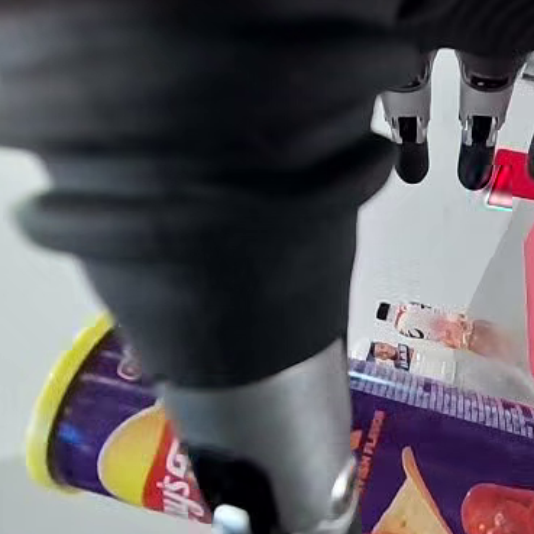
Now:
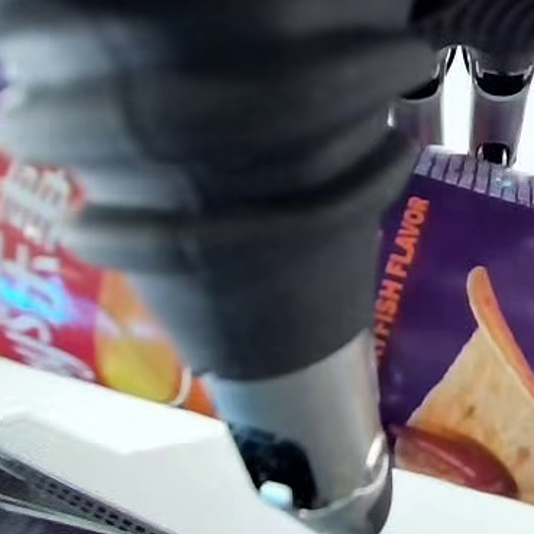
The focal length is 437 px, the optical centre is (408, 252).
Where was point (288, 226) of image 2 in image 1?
on the gripper
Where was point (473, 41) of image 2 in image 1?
on the gripper
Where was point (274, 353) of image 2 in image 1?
on the gripper
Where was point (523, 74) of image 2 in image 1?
on the gripper
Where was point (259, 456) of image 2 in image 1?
on the gripper
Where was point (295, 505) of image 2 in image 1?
on the gripper
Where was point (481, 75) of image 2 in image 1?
on the gripper
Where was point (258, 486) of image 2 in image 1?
on the gripper
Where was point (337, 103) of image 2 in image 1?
on the gripper
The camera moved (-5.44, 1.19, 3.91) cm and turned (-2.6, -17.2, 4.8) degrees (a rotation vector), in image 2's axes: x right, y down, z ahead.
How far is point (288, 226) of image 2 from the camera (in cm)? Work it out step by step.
Same point in image 1: it moves with the camera, so can't triangulate
Estimated depth: about 5.2 cm
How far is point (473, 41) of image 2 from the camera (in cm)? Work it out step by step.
Same point in image 1: it moves with the camera, so can't triangulate
Estimated depth: about 7.2 cm
